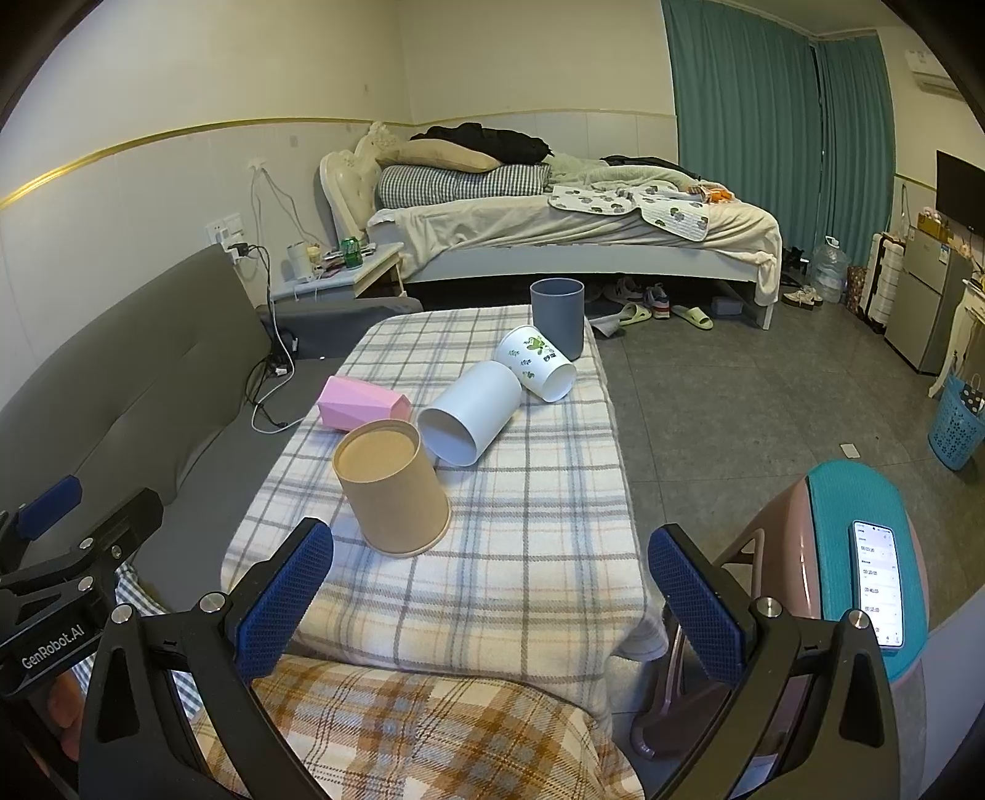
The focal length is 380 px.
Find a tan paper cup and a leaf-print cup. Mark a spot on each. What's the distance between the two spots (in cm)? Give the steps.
Tan paper cup: at (394, 493), depth ≈ 26.6 cm
Leaf-print cup: at (539, 364), depth ≈ 42.1 cm
Offset across the image ≈ 16.7 cm
Depth offset = 42.1 - 26.6 = 15.5 cm
Distance = √(offset across the image² + depth offset²) = √(16.7² + 15.5²) = 22.8 cm
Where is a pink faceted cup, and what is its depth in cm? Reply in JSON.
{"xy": [361, 404], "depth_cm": 40.0}
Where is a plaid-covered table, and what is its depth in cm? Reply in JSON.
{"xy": [530, 542], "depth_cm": 30.0}
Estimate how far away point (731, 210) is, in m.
1.287
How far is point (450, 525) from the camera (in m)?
0.323
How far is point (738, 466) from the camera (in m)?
0.939
